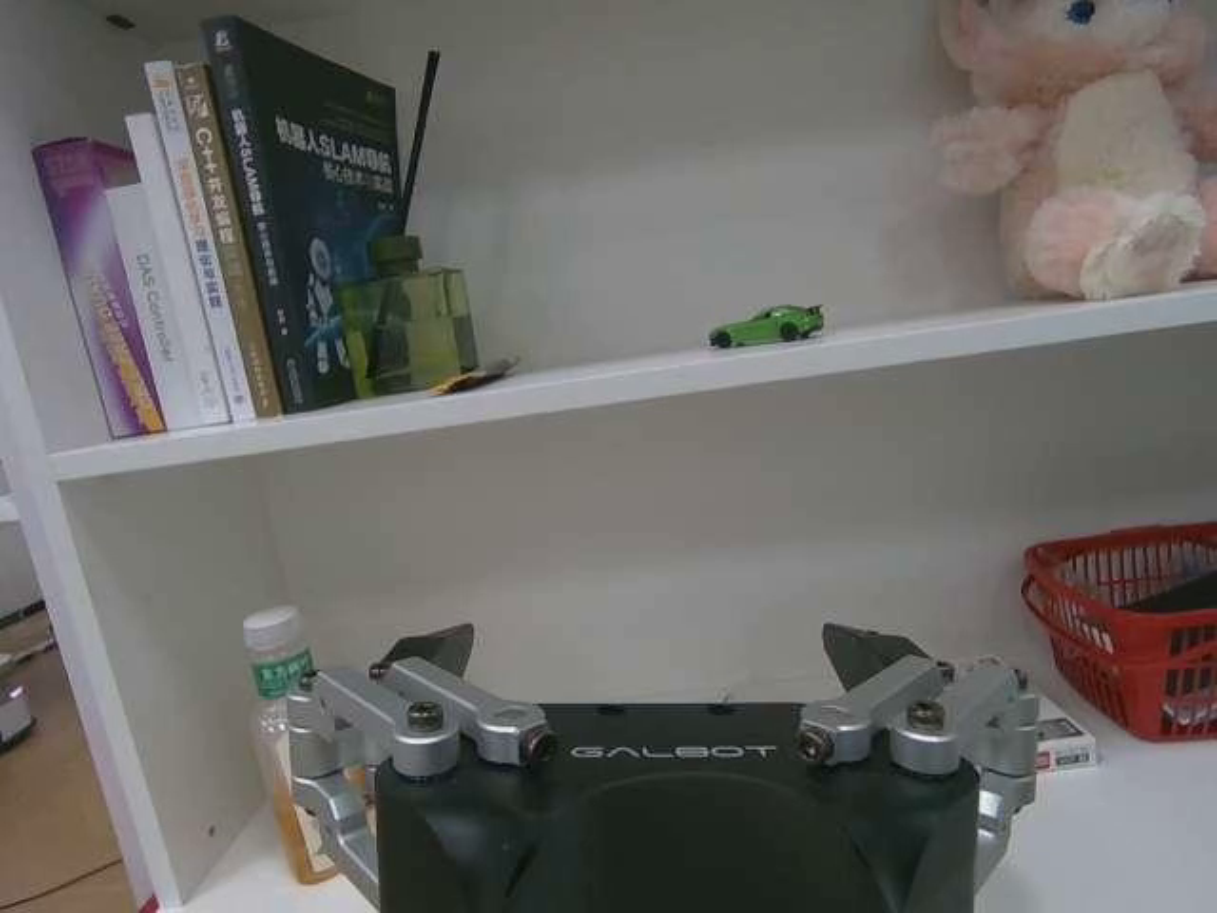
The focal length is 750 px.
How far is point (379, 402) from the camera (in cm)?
52.4
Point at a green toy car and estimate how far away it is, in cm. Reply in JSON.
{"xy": [780, 324], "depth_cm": 52.0}
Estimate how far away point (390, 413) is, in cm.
46.7
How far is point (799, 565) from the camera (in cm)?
72.6
